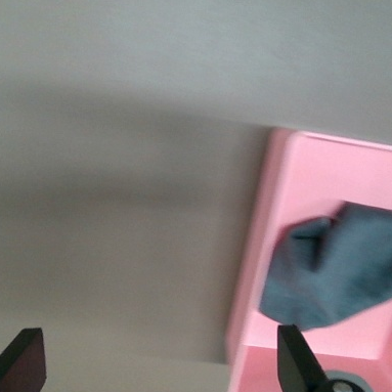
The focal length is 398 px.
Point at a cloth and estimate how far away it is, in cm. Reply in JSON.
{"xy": [340, 264], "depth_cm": 48.1}
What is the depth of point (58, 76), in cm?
44.0
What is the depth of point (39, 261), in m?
0.50
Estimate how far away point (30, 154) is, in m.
0.46
